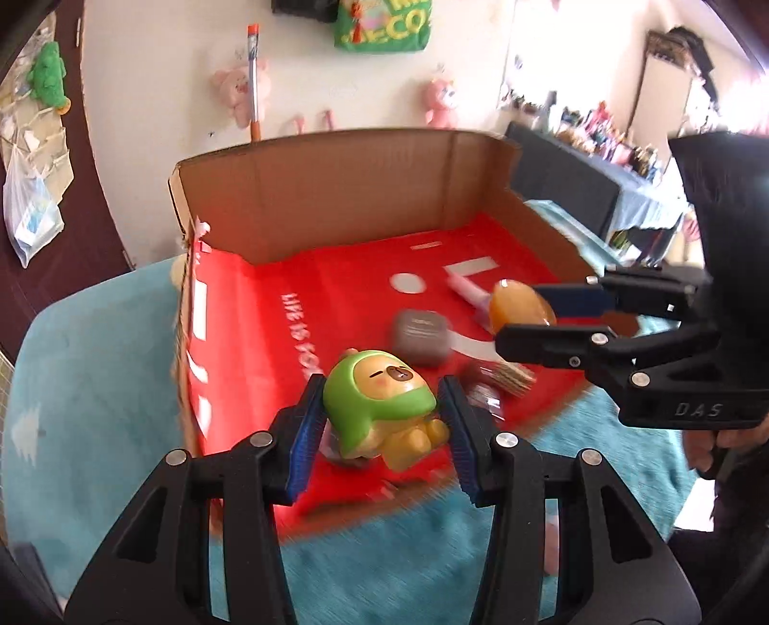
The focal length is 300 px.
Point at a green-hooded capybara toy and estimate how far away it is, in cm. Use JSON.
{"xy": [380, 404], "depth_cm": 9.0}
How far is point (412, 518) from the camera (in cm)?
15.7
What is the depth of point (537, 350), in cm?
11.5
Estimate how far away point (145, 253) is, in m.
1.024
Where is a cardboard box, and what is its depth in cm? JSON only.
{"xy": [279, 198], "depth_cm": 26.1}
